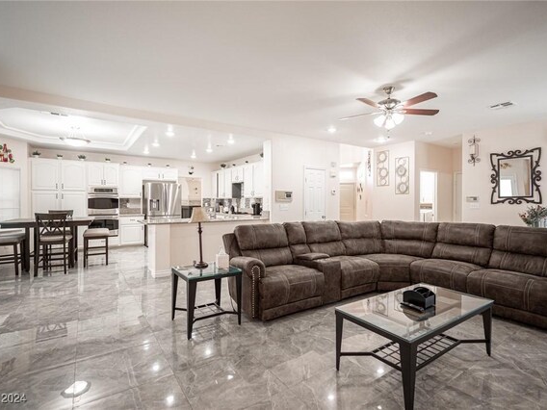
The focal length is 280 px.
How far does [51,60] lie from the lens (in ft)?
9.33

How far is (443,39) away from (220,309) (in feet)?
11.2

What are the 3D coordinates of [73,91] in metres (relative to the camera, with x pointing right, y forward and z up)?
(-2.54, 3.64, 1.44)

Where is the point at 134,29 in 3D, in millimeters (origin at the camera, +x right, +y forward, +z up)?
(-1142, 2338, 1445)

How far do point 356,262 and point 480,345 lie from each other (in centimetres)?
155

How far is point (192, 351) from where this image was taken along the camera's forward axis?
94.7 inches

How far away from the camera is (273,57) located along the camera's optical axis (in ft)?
9.01

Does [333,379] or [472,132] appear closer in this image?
[333,379]

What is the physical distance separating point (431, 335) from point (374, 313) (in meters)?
0.41

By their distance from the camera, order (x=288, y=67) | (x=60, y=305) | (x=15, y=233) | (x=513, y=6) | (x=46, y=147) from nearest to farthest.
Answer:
(x=513, y=6) → (x=288, y=67) → (x=60, y=305) → (x=15, y=233) → (x=46, y=147)

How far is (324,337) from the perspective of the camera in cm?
265

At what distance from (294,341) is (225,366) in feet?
2.24

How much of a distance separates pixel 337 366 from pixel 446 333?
4.59ft

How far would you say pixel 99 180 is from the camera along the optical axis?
24.8ft

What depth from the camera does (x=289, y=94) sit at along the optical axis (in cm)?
369

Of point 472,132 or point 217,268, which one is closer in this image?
point 217,268

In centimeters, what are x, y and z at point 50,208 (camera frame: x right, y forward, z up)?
(-538, 693, -8)

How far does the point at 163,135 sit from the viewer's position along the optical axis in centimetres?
566

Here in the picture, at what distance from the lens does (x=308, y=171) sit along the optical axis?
621 centimetres

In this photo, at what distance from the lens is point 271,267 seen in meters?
3.50

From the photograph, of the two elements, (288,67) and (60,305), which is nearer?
(288,67)

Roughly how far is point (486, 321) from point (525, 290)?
93cm

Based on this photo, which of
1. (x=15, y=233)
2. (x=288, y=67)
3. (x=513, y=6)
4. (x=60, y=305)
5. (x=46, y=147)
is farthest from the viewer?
(x=46, y=147)
